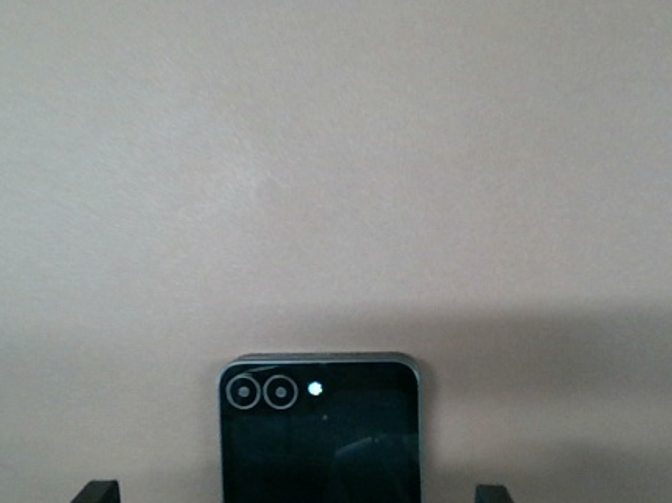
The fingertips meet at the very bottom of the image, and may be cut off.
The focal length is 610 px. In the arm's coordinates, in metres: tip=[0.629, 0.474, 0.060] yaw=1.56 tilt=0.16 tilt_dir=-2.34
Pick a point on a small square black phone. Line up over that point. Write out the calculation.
Small square black phone: pixel (319, 427)
Where the gripper would land: (329, 443)
Offset right in the picture ≈ -0.003 m
Offset up in the picture ≈ 0.006 m
Picture right, in the arm's axes = (cos(yaw), sin(yaw)) = (cos(1.56), sin(1.56)) = (0.011, 1.000)
Picture up, in the arm's axes = (-sin(yaw), cos(yaw)) = (-1.000, 0.011)
Move = offset right × picture right + offset up × picture up = -0.003 × (0.011, 1.000) + 0.006 × (-1.000, 0.011) = (-0.006, -0.003) m
Target = tip + move = (0.629, 0.474) + (-0.006, -0.003) = (0.623, 0.471) m
Distance to move = √((-0.006)² + (-0.003)²) = 0.007 m
Lined up before the move (within 0.02 m)? 0.007 < 0.02, so yes
